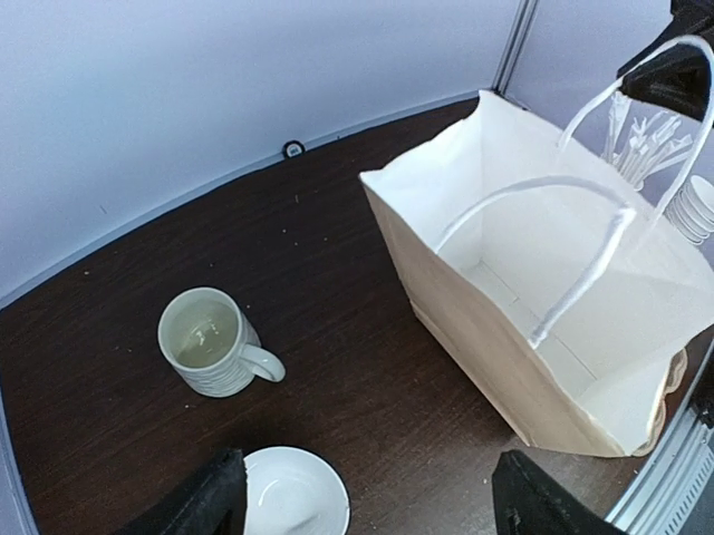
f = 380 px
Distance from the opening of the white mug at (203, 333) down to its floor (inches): 3
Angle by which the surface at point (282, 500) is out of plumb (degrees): 80
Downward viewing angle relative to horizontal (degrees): 57
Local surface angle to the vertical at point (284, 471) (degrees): 32
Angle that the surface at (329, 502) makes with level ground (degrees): 61
